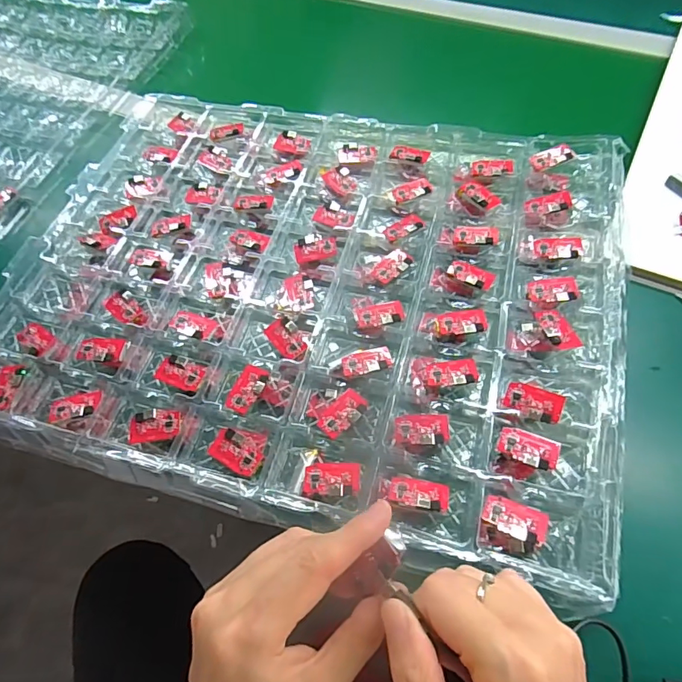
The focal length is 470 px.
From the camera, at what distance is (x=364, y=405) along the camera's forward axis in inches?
12.72

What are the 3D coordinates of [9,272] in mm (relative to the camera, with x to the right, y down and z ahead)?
(-276, -57, 388)

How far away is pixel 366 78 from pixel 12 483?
149.6cm

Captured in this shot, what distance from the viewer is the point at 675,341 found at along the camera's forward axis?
1.247 feet

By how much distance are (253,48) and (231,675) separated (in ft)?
5.07

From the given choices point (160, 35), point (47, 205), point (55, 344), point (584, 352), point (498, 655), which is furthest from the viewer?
point (160, 35)

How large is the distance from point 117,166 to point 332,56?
3.871 ft

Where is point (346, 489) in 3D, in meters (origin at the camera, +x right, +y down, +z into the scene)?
(0.004, 0.093, 0.293)

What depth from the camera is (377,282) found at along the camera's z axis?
1.253ft

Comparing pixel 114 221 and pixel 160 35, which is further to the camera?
pixel 160 35

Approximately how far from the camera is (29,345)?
36.6 cm

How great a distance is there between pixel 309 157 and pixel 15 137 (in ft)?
1.14

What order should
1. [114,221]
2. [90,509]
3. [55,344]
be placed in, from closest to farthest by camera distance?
[55,344]
[114,221]
[90,509]

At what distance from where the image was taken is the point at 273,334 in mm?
359

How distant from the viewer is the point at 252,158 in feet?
1.53

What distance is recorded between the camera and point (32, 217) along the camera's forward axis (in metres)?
0.47

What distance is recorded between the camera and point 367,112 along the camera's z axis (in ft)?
4.94

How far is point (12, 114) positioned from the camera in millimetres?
554

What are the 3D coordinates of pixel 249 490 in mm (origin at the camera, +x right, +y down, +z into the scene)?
(-57, 93, 291)

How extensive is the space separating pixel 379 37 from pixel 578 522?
1.46m

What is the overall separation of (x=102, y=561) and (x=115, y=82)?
1.841ft

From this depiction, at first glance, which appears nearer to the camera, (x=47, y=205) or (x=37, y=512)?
(x=47, y=205)
